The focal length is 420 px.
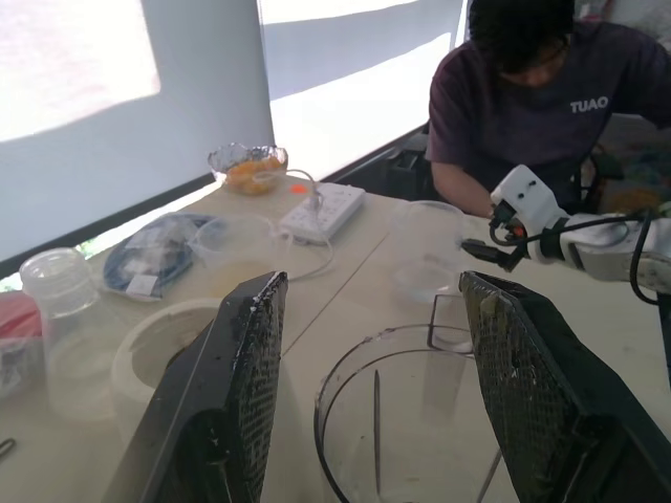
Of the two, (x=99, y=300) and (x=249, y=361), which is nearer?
(x=249, y=361)

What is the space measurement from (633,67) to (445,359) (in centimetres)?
91.2

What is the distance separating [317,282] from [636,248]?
0.37 meters

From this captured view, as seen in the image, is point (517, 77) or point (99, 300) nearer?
point (99, 300)

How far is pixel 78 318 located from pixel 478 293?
395mm

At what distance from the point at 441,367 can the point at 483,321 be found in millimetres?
187

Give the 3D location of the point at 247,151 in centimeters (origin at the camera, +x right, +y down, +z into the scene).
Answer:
(-17.9, -21.3, 88.2)

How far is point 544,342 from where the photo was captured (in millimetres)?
66

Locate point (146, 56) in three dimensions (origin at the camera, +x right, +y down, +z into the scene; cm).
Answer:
(-36.5, -38.5, 80.9)

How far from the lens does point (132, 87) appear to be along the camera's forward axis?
0.80 metres

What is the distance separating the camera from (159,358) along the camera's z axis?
0.29 m

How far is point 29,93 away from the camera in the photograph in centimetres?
66.5

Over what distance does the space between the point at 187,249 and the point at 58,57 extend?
406 millimetres

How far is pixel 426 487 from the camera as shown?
334 mm

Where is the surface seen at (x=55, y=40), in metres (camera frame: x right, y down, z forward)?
(-0.453, -0.346, 0.673)

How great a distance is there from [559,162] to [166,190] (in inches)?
34.45

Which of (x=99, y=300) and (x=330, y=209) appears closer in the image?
(x=99, y=300)

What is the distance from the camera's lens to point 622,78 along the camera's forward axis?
2.774 ft

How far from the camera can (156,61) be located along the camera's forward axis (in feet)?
2.73

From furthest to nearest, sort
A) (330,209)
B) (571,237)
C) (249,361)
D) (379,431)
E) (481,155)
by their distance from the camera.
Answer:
(481,155), (330,209), (571,237), (379,431), (249,361)

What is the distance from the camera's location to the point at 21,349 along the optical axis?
0.41 meters

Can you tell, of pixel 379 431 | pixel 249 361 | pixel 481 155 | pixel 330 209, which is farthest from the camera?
pixel 481 155

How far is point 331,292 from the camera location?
0.56m
